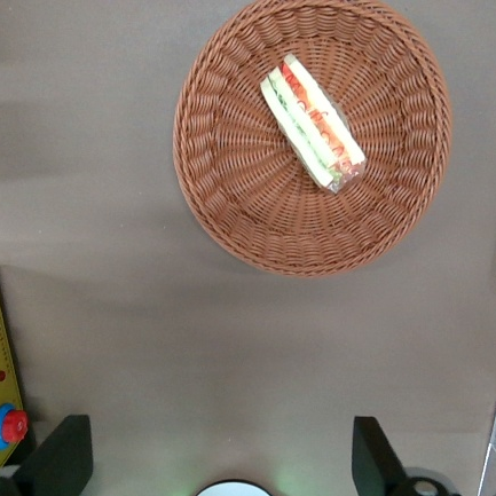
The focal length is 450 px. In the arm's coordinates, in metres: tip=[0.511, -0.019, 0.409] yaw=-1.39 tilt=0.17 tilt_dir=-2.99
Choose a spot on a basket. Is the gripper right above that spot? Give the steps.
Basket: pixel (233, 183)
Going straight down, the gripper lands at: (248, 216)
Error right in the image ≈ -0.017 m
Error up in the image ≈ 0.039 m
Image right, in the arm's axes = (cos(yaw), sin(yaw)) = (cos(-1.39), sin(-1.39)) = (0.180, -0.984)
Image up, in the arm's axes = (-sin(yaw), cos(yaw)) = (0.984, 0.180)
Move = error right × image right + error up × image up = -0.017 × (0.180, -0.984) + 0.039 × (0.984, 0.180) = (0.035, 0.024) m
New position = tip + move = (0.511, -0.019) + (0.035, 0.024) = (0.546, 0.005) m
Length of the move = √(0.035² + 0.024²) = 0.042 m
Lined up (within 0.02 m)? 0.042 ≥ 0.02, so no
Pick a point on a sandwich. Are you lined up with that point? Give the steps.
Sandwich: pixel (313, 120)
Going straight down, the gripper lands at: (248, 216)
Error right in the image ≈ 0.066 m
Error up in the image ≈ 0.108 m
Image right, in the arm's axes = (cos(yaw), sin(yaw)) = (cos(-1.39), sin(-1.39)) = (0.180, -0.984)
Image up, in the arm's axes = (-sin(yaw), cos(yaw)) = (0.984, 0.180)
Move = error right × image right + error up × image up = 0.066 × (0.180, -0.984) + 0.108 × (0.984, 0.180) = (0.118, -0.046) m
New position = tip + move = (0.511, -0.019) + (0.118, -0.046) = (0.629, -0.065) m
Length of the move = √(0.118² + (-0.046)²) = 0.127 m
Lined up (within 0.02 m)? 0.127 ≥ 0.02, so no
